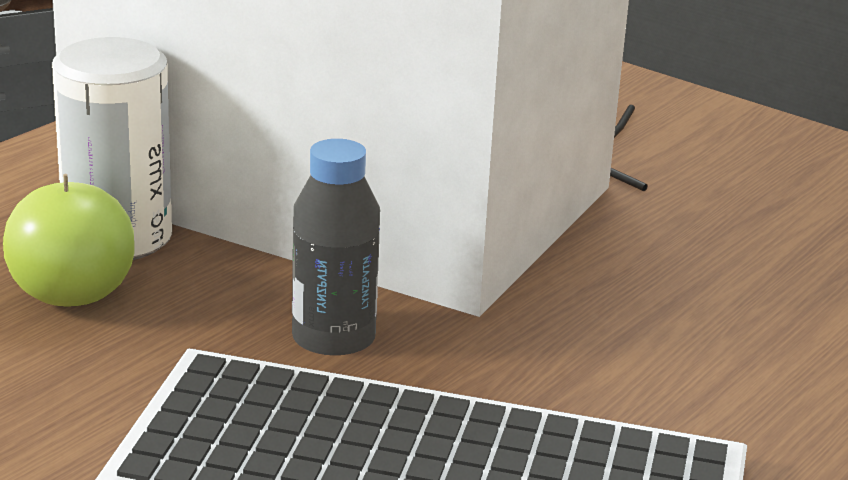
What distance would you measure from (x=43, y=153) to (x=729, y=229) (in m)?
0.46

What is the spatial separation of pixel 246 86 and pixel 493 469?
29.8 cm

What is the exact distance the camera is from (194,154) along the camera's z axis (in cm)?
103.7

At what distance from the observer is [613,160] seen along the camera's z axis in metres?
1.18

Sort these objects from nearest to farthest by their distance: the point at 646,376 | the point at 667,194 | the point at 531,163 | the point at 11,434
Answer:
the point at 11,434, the point at 646,376, the point at 531,163, the point at 667,194

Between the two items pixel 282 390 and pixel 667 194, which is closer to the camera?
pixel 282 390

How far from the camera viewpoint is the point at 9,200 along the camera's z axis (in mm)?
1088

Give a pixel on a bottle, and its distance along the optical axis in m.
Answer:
(335, 252), 0.910 m

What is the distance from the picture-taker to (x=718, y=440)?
861 mm

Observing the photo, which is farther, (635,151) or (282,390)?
(635,151)

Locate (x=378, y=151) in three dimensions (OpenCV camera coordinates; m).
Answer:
(-0.026, -0.051, 0.971)

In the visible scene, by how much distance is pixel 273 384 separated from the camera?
883 millimetres

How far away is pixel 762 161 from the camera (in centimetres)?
119.2

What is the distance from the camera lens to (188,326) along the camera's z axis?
0.96m

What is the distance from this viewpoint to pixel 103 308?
38.38 inches

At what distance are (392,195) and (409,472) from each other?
0.21 meters

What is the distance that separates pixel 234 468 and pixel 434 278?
0.712 ft

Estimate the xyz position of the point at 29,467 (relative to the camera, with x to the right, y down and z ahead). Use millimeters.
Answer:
(-195, 112, 838)
